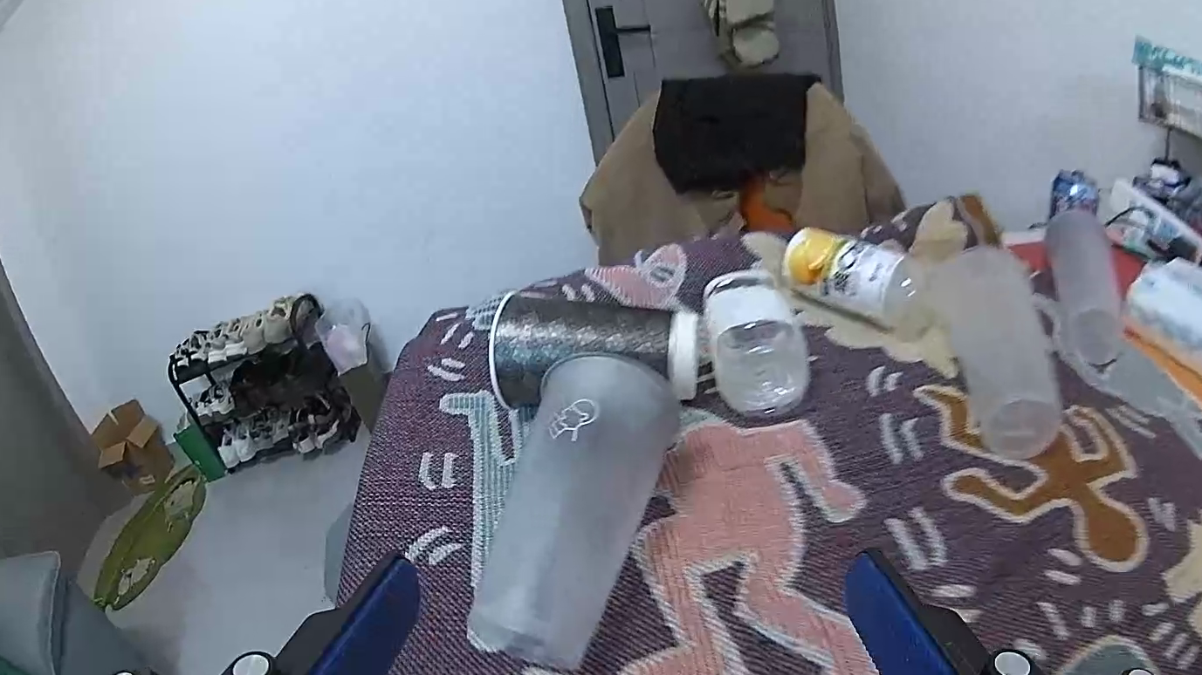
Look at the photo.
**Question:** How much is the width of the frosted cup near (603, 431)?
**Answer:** That'd be about 6.9 cm.

